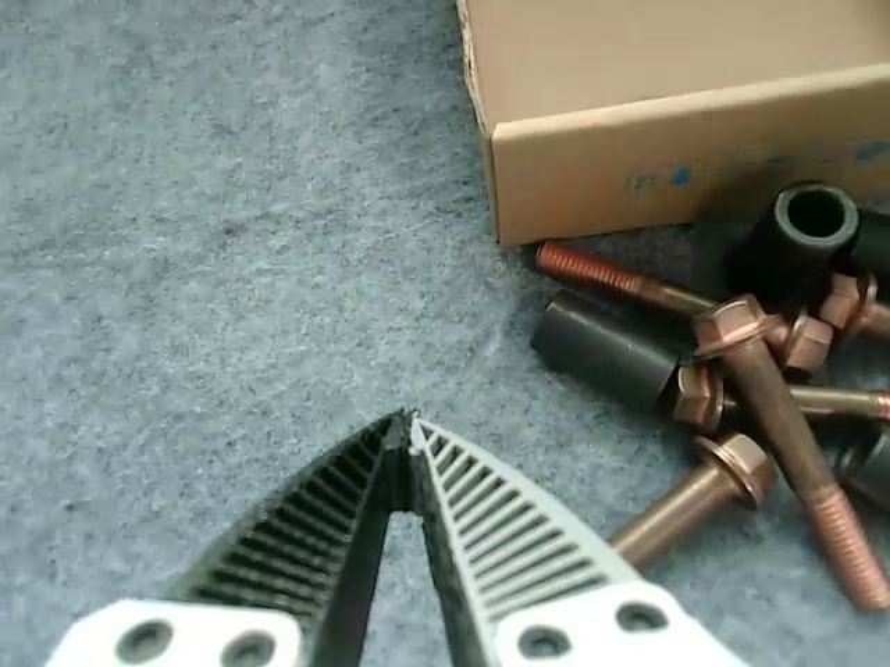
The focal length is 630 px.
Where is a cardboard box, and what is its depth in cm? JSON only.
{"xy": [629, 114], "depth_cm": 13.1}
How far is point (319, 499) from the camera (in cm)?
10.1
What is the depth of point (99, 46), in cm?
22.8
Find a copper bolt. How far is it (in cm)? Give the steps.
Position in the image: (730, 330)
Edge pixels: (722, 305), (851, 599)
Apparent size = √((851 - 722)² + (599 - 305)²) = 321 px
Physical size ≈ 7.2 cm
Distance = focal length × physical size / apparent size = 630 × 7.2 / 321 = 14.1 cm
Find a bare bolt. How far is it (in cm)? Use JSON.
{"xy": [798, 343], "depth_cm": 14.9}
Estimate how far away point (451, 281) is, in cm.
18.0
